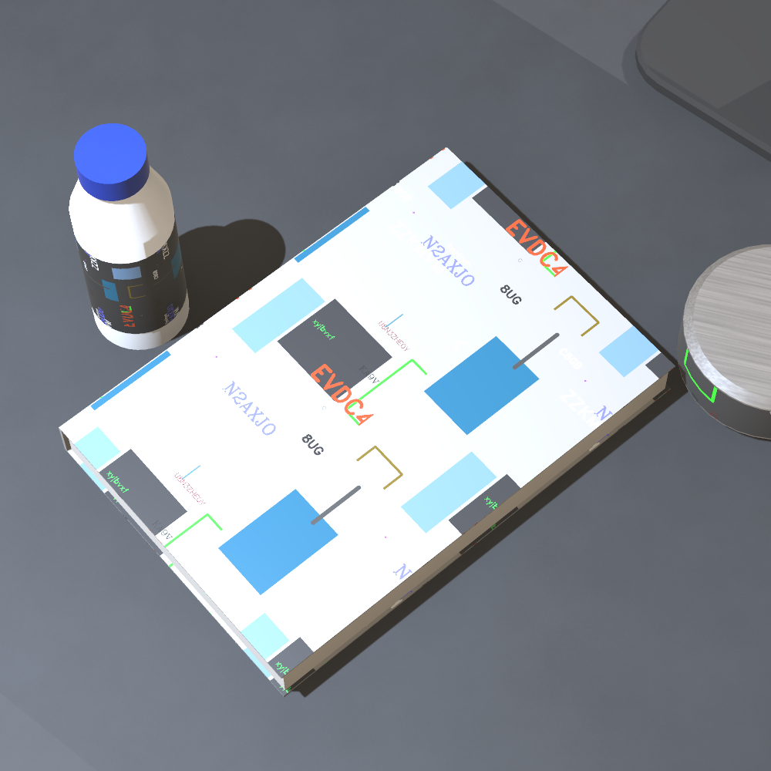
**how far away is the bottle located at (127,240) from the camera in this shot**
98.4 centimeters

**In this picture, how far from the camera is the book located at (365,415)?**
102.2 centimeters

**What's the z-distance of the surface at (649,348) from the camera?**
103.7 centimeters

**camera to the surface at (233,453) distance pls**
101.4 centimeters

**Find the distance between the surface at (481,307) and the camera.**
104.7 centimeters

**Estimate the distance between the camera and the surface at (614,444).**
103.9 centimeters

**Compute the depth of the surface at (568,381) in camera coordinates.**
102.9 centimeters

